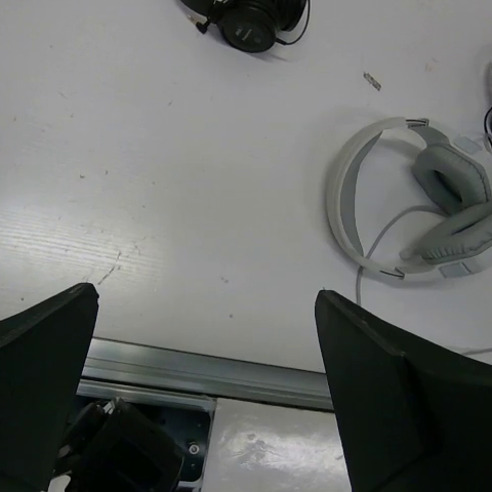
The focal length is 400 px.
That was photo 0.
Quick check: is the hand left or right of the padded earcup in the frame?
left
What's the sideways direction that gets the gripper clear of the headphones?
left
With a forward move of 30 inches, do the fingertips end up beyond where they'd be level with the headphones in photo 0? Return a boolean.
true
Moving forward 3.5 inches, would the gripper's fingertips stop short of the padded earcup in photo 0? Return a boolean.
true
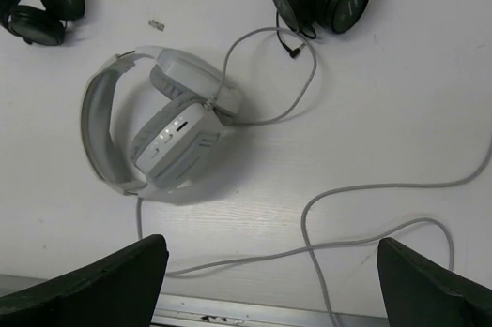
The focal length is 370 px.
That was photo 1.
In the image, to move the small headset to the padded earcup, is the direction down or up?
down
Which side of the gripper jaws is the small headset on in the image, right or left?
right
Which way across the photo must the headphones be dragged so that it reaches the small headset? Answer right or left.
right
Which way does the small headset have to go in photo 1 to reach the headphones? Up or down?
down
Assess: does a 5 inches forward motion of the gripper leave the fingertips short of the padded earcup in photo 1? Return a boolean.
true
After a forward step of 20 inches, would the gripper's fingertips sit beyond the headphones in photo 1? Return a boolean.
true
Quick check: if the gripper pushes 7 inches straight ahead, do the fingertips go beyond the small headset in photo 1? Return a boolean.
false
